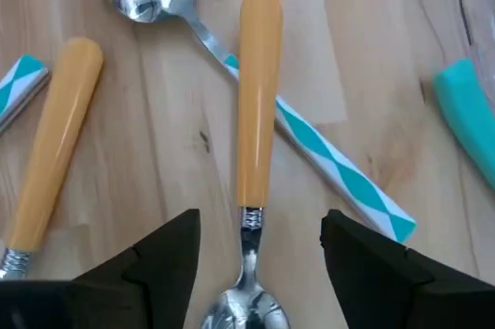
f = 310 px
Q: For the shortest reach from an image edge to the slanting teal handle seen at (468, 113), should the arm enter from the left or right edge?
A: Right
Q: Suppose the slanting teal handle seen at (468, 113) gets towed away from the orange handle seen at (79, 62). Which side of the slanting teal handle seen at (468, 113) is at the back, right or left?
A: Left
